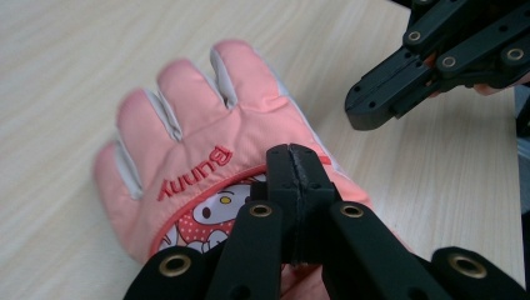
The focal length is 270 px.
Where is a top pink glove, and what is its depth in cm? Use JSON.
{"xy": [199, 131], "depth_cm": 11.4}
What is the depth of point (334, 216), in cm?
7.0
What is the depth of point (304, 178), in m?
0.084
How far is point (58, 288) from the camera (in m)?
0.142
